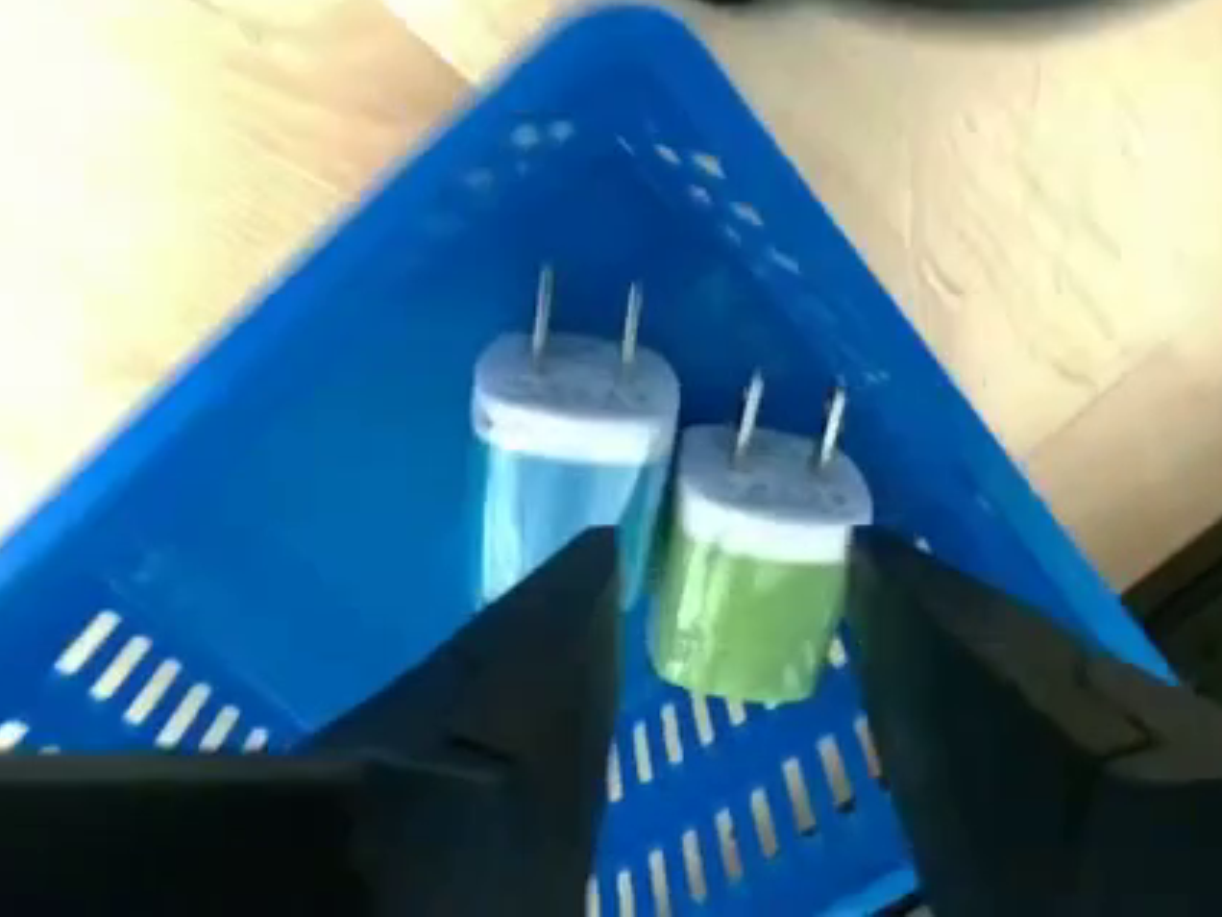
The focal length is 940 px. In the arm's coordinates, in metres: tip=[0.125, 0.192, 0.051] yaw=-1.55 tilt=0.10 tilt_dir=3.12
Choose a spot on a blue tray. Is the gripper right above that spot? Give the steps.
Blue tray: at (292, 543)
Spot straight below the gripper: (706, 371)
Error right in the picture: about -0.076 m
Error up in the picture: about -0.034 m
Picture right, in the arm's axes = (cos(yaw), sin(yaw)) = (cos(-1.55), sin(-1.55)) = (0.021, -1.000)
Picture up, in the arm's axes = (-sin(yaw), cos(yaw)) = (1.000, 0.021)
Move = error right * picture right + error up * picture up = -0.076 * (0.021, -1.000) + (-0.034) * (1.000, 0.021) = (-0.036, 0.075) m
Goal = tip + move = (0.125, 0.192) + (-0.036, 0.075) = (0.089, 0.267) m
Distance to move = sqrt((-0.036)^2 + 0.075^2) = 0.083 m
Lined up (within 0.02 m)? 0.083 >= 0.02, so no
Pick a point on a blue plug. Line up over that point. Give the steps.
Blue plug: at (560, 468)
Spot straight below the gripper: (706, 371)
Error right in the picture: about -0.022 m
Error up in the picture: about -0.001 m
Picture right, in the arm's axes = (cos(yaw), sin(yaw)) = (cos(-1.55), sin(-1.55)) = (0.021, -1.000)
Picture up, in the arm's axes = (-sin(yaw), cos(yaw)) = (1.000, 0.021)
Move = error right * picture right + error up * picture up = -0.022 * (0.021, -1.000) + (-0.001) * (1.000, 0.021) = (-0.001, 0.022) m
Goal = tip + move = (0.125, 0.192) + (-0.001, 0.022) = (0.124, 0.214) m
Distance to move = sqrt((-0.001)^2 + 0.022^2) = 0.022 m
Lined up before the move (within 0.02 m)? 0.022 >= 0.02, so no
